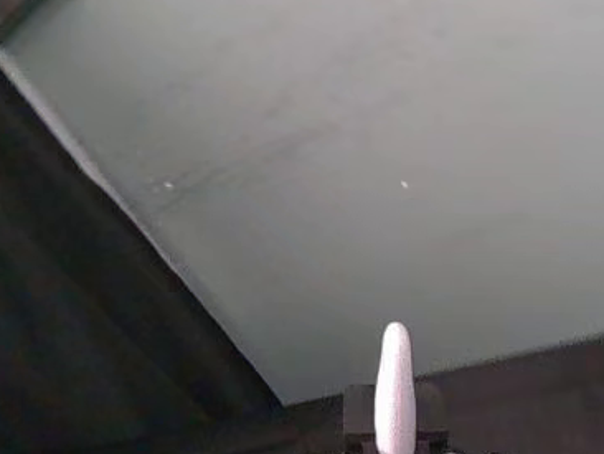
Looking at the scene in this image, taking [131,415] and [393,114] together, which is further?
[131,415]

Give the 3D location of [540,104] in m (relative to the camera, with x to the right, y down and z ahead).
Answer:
(0.249, -0.127, 0.655)

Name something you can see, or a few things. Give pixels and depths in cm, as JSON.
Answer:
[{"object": "spoon handle", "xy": [393, 413], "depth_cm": 14.5}]

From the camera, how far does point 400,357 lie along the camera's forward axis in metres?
0.15

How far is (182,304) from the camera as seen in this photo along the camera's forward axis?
100.0 centimetres

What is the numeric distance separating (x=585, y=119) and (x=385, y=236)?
290 mm

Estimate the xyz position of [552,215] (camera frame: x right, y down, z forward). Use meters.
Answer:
(0.283, -0.013, 0.719)

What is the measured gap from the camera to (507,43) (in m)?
0.63

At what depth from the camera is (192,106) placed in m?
0.84

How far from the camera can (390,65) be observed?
70.0cm

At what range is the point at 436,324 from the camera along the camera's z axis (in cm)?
87.7

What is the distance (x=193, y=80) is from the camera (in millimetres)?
822

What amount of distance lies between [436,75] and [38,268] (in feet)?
2.05

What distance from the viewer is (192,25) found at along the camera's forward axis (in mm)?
778

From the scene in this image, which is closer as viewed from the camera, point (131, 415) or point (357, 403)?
point (357, 403)

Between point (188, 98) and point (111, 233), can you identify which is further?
point (111, 233)

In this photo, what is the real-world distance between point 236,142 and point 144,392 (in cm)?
42.3

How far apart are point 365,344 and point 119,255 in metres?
0.38
